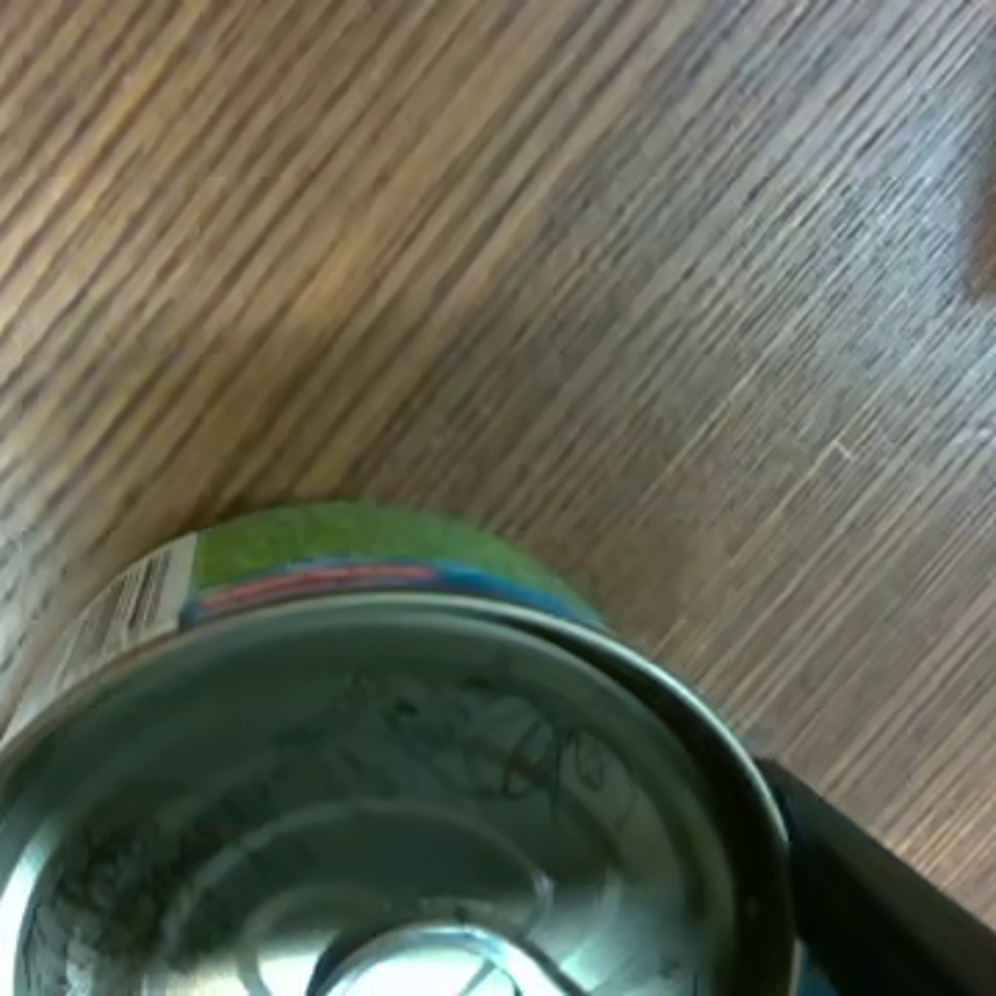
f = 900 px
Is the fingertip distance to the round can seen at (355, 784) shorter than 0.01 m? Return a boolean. false
